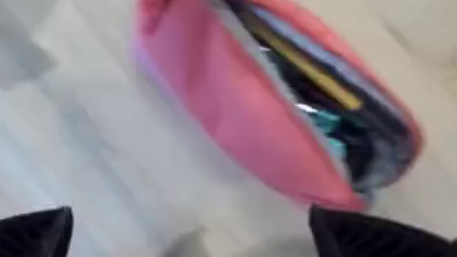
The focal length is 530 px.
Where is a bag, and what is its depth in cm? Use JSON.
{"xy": [283, 95], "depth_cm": 33.6}
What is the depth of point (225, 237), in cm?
41.4
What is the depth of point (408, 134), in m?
0.327
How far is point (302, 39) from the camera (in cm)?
33.6
